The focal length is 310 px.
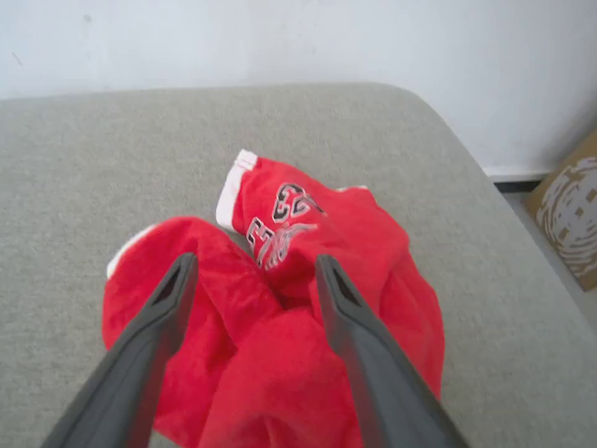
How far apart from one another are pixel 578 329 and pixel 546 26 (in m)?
0.50

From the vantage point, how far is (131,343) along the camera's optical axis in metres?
0.07

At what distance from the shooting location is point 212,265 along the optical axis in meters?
0.15

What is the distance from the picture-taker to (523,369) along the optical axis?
0.21 meters

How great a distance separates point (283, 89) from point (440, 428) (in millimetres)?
381

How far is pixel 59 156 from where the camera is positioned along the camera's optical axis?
0.25 m

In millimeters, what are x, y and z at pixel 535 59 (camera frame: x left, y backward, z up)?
(-395, -555, 275)

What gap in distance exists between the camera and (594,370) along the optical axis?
0.22 metres

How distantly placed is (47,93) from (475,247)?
0.61 metres

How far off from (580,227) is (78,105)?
91.2 centimetres

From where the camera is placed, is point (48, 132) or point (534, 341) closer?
point (534, 341)

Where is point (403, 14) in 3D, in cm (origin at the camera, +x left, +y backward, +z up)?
(-14.7, -45.4, 29.7)

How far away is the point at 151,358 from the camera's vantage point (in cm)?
6.7

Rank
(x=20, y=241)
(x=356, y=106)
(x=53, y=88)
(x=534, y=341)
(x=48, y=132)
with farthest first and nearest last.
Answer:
(x=53, y=88)
(x=356, y=106)
(x=48, y=132)
(x=534, y=341)
(x=20, y=241)

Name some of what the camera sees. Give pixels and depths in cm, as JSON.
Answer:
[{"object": "crumpled garment", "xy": [359, 231], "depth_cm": 17.4}]

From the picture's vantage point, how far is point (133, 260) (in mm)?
148

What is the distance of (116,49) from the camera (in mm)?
408

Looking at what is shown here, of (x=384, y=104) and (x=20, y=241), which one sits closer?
(x=20, y=241)
